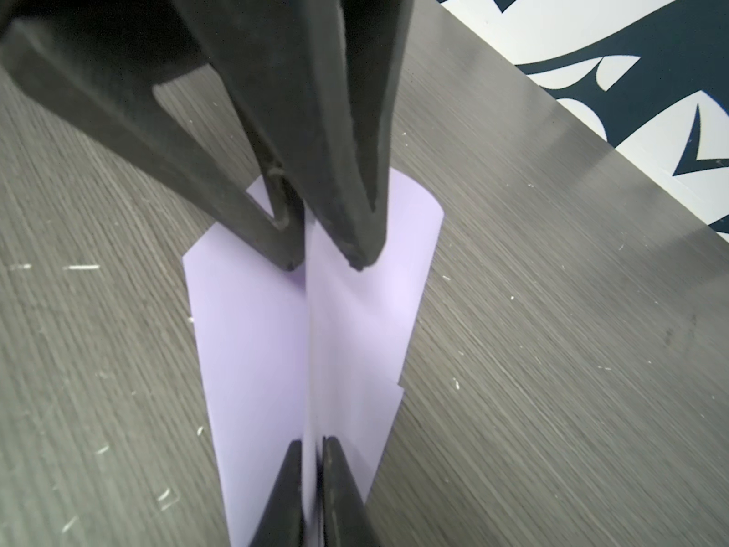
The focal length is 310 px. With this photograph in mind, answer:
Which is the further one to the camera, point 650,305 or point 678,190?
point 678,190

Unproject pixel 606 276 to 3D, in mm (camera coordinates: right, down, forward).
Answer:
(165, 2, 242)

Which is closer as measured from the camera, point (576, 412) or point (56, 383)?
point (56, 383)

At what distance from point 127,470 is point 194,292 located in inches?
2.21

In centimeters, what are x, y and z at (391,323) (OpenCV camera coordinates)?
(1.1, 2.1, 14.0)

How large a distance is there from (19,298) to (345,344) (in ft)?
0.371

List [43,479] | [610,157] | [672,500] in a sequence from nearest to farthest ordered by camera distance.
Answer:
[43,479] < [672,500] < [610,157]

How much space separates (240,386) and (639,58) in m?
0.531

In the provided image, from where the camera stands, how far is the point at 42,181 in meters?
0.104

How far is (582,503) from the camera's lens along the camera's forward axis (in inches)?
5.42

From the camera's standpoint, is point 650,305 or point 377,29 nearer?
point 377,29

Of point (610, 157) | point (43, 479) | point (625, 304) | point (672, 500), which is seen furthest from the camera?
point (610, 157)

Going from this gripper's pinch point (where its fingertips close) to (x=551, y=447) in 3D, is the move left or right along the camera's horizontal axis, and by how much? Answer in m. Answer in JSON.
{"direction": "right", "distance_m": 0.095}

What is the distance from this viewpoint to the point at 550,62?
44.4 centimetres

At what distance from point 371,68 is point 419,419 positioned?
11.3cm

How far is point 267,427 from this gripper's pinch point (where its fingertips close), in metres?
0.018

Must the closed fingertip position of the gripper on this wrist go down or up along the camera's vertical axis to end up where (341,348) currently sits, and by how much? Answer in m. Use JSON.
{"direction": "up", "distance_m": 0.023}

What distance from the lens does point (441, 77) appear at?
32.1 cm

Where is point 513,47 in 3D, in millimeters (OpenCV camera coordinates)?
(199, -291, 460)

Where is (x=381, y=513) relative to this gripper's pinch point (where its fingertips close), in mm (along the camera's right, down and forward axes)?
(21, 22, 9)

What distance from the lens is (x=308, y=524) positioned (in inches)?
2.96

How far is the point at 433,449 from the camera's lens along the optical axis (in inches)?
4.75

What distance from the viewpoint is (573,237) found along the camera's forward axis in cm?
25.3

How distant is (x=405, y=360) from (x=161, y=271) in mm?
105

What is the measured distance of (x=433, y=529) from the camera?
0.350 feet

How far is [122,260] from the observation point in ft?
0.339

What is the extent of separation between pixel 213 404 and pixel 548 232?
242mm
